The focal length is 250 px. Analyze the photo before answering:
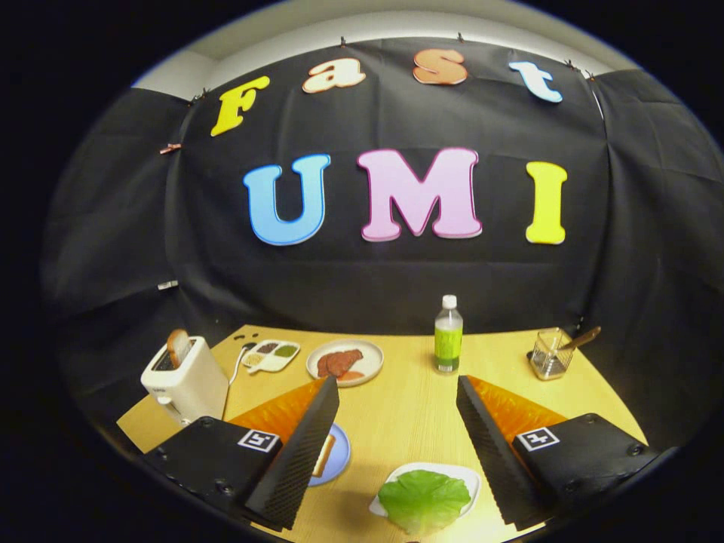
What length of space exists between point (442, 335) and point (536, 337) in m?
0.351

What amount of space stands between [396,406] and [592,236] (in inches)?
35.32

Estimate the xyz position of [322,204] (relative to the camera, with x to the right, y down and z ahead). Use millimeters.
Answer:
(-129, -242, 747)

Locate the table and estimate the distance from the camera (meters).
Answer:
(403,415), 0.392 meters

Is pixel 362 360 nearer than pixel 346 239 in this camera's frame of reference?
Yes

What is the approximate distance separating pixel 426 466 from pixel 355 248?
2.196 ft

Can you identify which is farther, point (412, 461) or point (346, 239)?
point (346, 239)

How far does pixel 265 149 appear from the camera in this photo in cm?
74.5

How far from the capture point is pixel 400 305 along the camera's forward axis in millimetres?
775

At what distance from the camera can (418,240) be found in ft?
2.352

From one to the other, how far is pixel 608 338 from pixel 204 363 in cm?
124.0

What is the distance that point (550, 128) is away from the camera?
0.523m

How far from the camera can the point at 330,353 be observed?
2.076ft

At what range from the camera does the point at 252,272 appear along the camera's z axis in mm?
863

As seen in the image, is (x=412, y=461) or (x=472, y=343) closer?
(x=412, y=461)

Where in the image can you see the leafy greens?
(424, 501)

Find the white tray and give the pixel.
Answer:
(468, 477)

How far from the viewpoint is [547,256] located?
2.113 feet

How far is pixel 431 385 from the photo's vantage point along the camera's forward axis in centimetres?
46.7

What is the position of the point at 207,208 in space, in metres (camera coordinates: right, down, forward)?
(-0.652, -0.298, 0.846)
